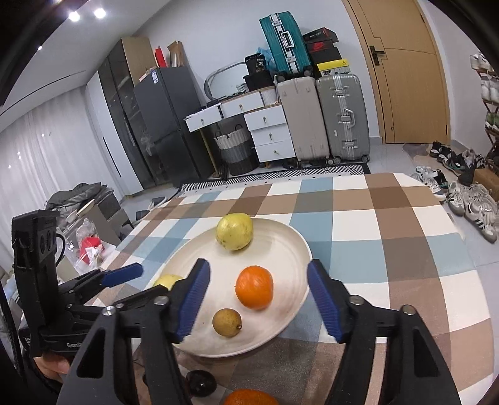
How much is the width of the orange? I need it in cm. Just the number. 3.9
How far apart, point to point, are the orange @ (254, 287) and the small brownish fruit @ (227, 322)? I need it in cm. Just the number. 4.5
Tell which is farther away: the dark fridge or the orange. dark fridge
